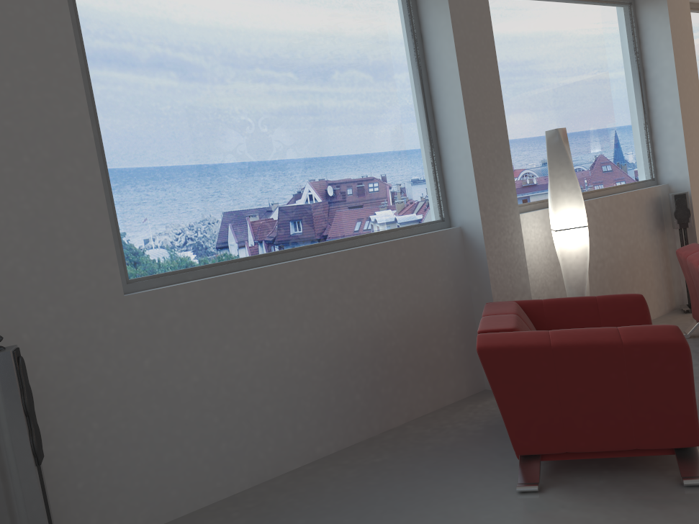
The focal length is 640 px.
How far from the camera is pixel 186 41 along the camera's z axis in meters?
3.58

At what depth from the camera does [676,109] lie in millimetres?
5968

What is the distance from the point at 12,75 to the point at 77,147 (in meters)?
0.42

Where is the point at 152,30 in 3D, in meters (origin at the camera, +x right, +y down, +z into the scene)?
(-1.07, -1.27, 3.47)

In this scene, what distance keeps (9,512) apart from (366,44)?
11.1 ft

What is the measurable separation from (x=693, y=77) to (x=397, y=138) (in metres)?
3.48

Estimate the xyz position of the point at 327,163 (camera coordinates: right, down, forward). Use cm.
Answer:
(-14, -63, 409)

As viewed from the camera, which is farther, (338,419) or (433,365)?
(433,365)

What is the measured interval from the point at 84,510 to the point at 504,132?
3532mm

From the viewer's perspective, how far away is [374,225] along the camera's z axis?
429 cm

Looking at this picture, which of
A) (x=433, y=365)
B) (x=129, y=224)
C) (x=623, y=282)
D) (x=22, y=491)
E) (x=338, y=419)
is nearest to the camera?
(x=22, y=491)

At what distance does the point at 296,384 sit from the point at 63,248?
1.50 meters

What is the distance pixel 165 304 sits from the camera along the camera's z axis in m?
3.34

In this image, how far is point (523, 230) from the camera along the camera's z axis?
4.95 m

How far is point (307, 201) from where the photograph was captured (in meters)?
4.00

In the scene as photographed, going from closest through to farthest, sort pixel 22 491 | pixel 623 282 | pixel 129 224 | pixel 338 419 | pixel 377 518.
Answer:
pixel 22 491, pixel 377 518, pixel 129 224, pixel 338 419, pixel 623 282

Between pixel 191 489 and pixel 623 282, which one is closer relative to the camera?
pixel 191 489

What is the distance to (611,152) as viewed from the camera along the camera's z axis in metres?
5.86

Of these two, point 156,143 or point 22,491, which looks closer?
point 22,491

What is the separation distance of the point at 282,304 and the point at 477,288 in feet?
5.04

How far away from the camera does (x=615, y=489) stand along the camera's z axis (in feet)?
9.53

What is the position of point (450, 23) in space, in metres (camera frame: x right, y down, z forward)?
(0.68, -1.61, 4.31)

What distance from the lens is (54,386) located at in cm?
302
